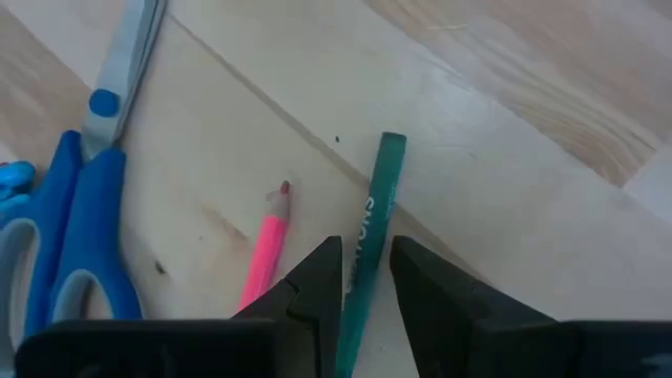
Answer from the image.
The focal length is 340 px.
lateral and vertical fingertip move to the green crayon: 0.1 cm right, then 0.6 cm up.
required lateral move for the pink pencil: Left.
